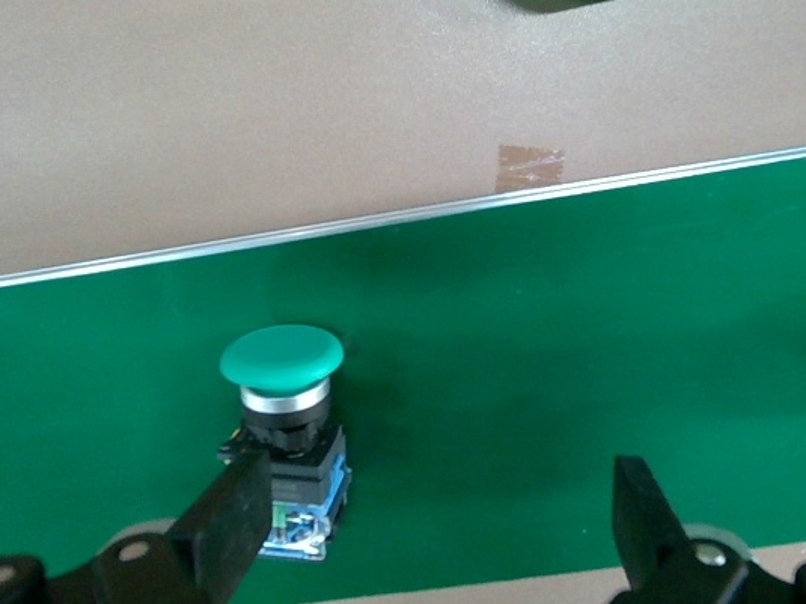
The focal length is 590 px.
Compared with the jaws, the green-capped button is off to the left.
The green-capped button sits 0.190 metres from the camera.
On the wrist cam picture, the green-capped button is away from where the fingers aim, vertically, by 0.023 metres up.
